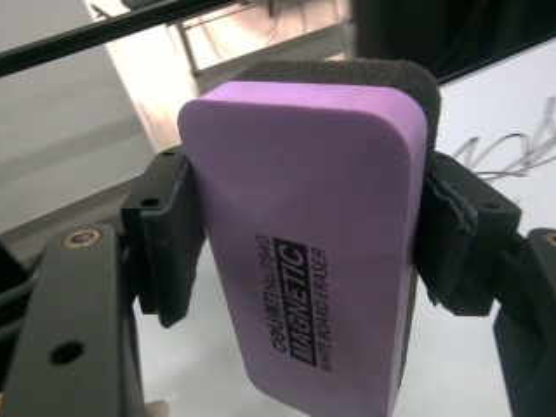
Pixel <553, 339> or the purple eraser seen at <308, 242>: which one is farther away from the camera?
I think the purple eraser seen at <308, 242>.
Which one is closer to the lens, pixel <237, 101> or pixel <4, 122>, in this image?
Pixel <237, 101> is in front.
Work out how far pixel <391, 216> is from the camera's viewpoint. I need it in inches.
3.1 inches.
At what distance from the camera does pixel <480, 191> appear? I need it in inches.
Roughly 3.2 inches.
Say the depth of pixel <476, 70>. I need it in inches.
It's 7.7 inches away.
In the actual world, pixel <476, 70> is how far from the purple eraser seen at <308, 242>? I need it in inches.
My estimate is 6.4 inches.
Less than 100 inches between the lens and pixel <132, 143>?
yes
